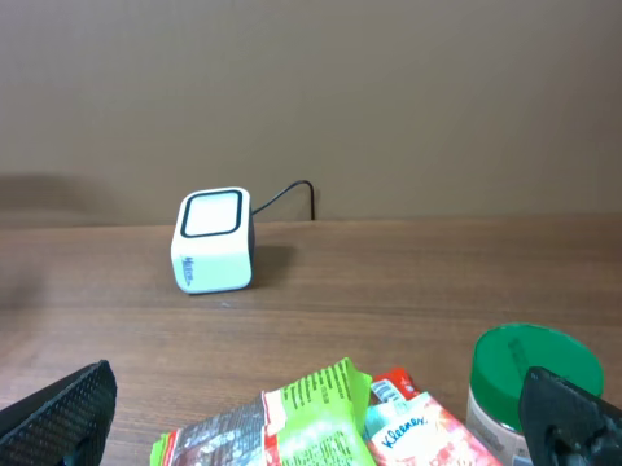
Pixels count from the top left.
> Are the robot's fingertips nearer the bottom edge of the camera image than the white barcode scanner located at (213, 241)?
yes
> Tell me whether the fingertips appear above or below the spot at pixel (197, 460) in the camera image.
above
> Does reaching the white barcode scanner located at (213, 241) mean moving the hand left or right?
left
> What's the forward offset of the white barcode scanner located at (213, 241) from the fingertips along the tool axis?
about 35.3 centimetres
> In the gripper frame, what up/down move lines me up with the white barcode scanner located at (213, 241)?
down 13.5 centimetres
